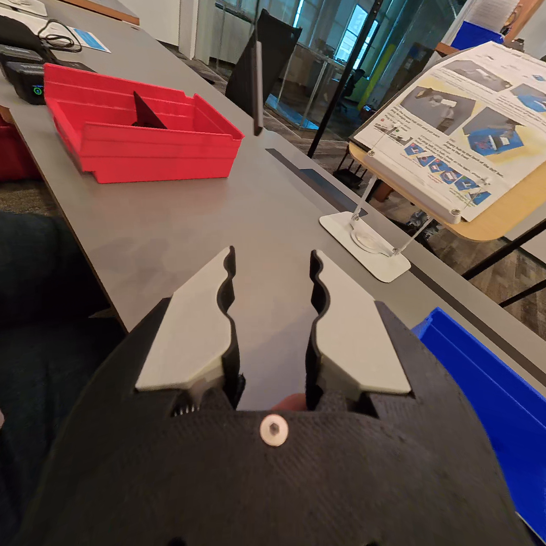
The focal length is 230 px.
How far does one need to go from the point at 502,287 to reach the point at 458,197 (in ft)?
9.630

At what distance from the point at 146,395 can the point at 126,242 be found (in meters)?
0.340

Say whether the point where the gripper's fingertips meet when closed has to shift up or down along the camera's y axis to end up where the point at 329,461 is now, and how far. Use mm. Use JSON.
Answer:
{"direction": "down", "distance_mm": 52}

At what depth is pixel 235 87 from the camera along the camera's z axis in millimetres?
1312

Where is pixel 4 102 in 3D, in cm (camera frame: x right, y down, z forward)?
(-53.9, -34.2, 46.0)

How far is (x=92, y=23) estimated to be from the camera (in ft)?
3.428

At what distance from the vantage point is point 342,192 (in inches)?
29.57

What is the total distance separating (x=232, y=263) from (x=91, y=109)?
571 mm

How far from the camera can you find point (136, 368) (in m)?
0.066

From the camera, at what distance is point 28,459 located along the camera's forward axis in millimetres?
201

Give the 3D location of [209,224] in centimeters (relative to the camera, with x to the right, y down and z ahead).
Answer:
(-11.7, -9.0, 42.5)

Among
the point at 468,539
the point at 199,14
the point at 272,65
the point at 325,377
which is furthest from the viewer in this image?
the point at 199,14

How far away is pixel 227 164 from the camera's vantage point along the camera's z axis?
1.710 feet

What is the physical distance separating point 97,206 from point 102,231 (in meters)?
0.059

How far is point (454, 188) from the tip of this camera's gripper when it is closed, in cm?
43.8

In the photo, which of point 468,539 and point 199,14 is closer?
point 468,539

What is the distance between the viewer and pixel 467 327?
1.614ft

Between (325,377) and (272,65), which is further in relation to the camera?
(272,65)

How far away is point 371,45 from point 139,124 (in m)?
6.395

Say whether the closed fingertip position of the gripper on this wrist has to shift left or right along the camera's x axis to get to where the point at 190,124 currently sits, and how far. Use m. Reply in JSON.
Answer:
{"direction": "left", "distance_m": 0.216}

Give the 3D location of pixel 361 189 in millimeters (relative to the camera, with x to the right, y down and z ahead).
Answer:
(1107, -1043, 2854)

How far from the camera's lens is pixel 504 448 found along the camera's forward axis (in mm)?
306

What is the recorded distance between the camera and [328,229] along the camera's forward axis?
0.554 m

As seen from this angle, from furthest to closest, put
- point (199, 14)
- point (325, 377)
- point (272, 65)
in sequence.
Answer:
point (199, 14)
point (272, 65)
point (325, 377)

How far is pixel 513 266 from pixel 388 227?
3.567 metres

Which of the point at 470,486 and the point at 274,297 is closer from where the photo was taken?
the point at 470,486

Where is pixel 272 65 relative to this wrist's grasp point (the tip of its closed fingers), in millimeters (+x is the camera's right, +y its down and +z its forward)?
(-5, -994, 962)
